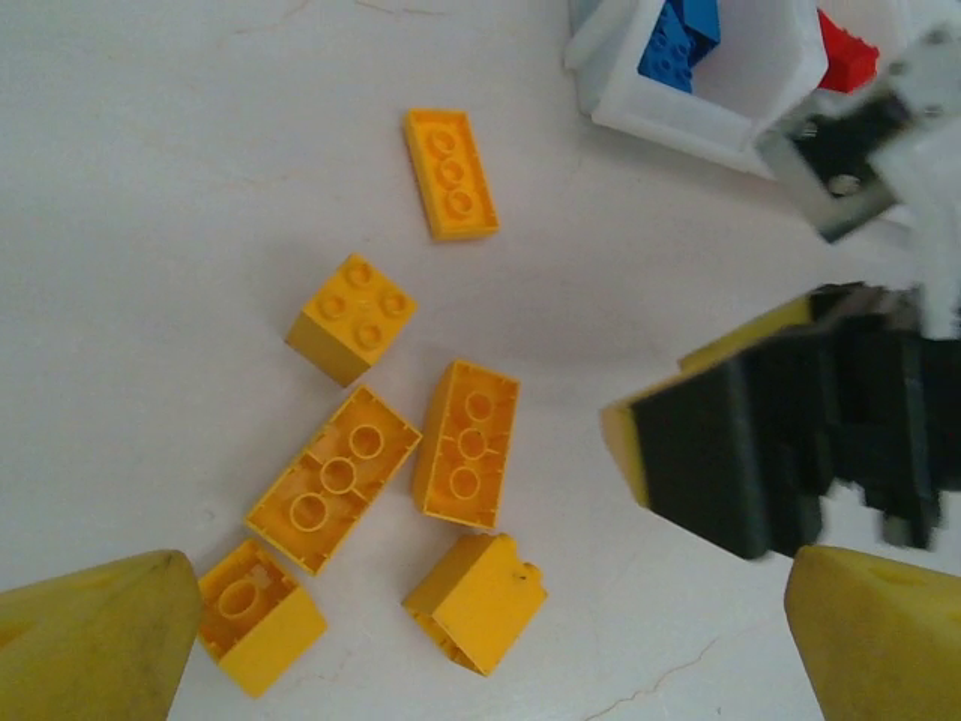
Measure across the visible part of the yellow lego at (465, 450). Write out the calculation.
True span ≈ 6.3 cm
Opposite edges: (450, 519), (484, 368)
Span in the image = sqrt((484 - 450)^2 + (519 - 368)^2) = 155 px
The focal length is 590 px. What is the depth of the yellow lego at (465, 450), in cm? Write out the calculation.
Distance from the camera = focal length * true span / span in the image = 590 * 6.3 / 155 = 24.0 cm
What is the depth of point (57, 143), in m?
0.215
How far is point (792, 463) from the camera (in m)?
0.160
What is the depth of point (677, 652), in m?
0.285
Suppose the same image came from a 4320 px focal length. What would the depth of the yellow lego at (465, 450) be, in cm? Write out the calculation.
Distance from the camera = focal length * true span / span in the image = 4320 * 6.3 / 155 = 175.6 cm
